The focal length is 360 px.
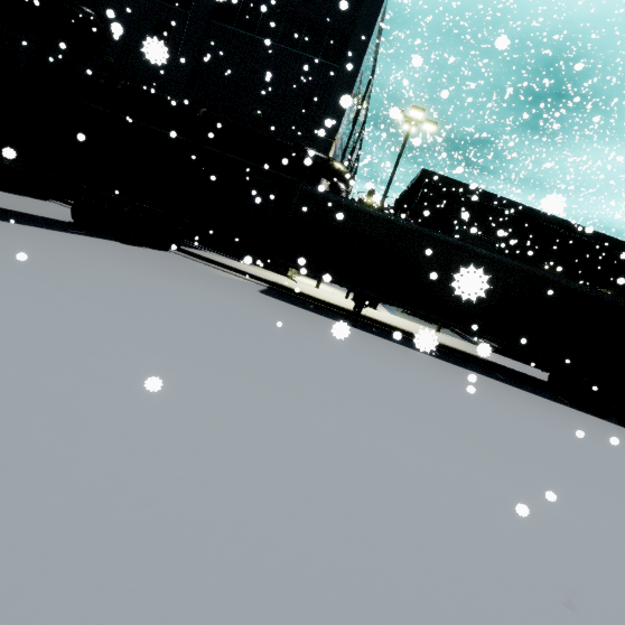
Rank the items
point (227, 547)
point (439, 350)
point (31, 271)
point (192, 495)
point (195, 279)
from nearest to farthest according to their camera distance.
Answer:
1. point (227, 547)
2. point (192, 495)
3. point (31, 271)
4. point (195, 279)
5. point (439, 350)

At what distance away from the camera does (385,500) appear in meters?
3.33

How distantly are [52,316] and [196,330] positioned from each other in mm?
2004

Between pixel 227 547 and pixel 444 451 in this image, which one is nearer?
pixel 227 547

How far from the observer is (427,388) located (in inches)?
311

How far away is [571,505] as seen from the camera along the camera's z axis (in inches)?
182

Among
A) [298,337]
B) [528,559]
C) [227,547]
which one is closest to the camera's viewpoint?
[227,547]

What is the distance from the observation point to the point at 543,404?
36.0ft

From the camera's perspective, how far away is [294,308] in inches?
468

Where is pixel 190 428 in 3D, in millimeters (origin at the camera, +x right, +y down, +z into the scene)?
(-1114, 1065, 3369)

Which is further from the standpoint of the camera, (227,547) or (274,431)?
(274,431)

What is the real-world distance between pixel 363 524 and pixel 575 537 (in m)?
2.72

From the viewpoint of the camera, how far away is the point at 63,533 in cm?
202

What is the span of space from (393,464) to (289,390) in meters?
1.70

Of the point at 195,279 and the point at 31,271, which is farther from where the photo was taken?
the point at 195,279

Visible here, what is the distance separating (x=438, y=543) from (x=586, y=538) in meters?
2.25

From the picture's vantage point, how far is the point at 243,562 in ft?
7.25

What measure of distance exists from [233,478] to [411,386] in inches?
212

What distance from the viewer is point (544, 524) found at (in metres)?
3.91

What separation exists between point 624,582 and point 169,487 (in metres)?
4.24

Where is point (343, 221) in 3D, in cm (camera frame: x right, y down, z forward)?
(106, -310, 1202)

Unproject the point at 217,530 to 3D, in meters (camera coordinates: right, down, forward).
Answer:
(-0.61, 1.41, 2.38)

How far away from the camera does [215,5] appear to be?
1779 centimetres
